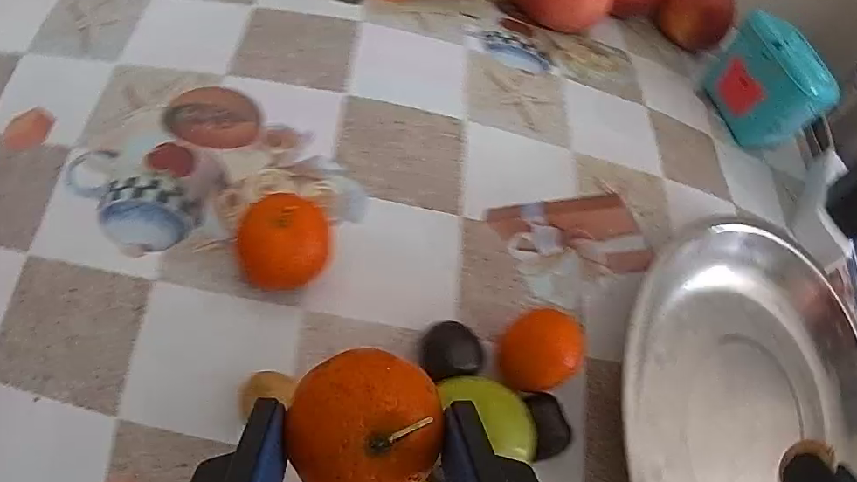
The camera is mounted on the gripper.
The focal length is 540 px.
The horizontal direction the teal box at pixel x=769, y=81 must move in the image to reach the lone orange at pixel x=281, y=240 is left.
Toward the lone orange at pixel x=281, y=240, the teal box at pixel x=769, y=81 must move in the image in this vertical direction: down.
